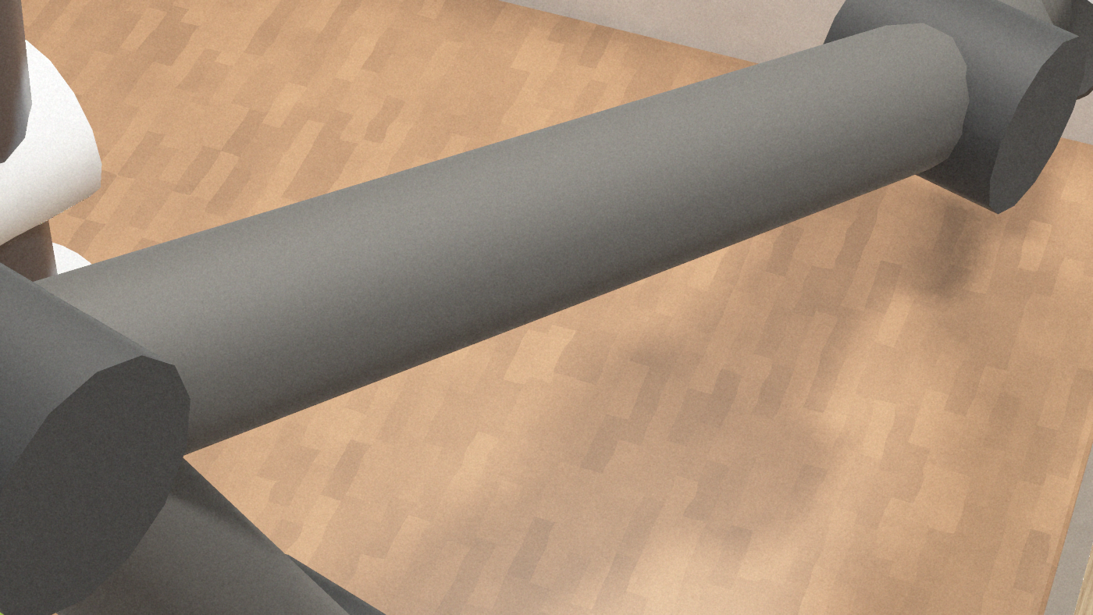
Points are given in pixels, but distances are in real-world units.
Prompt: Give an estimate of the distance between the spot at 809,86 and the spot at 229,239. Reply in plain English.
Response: Best guess: 0.257 metres.

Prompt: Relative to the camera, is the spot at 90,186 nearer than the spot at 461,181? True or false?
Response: false

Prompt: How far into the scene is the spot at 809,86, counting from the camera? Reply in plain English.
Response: Roughly 0.872 metres from the viewpoint.

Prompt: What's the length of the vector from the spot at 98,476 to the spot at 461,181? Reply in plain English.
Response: Roughly 0.169 metres in a straight line.

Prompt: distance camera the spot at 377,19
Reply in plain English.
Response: It's 1.341 metres away.

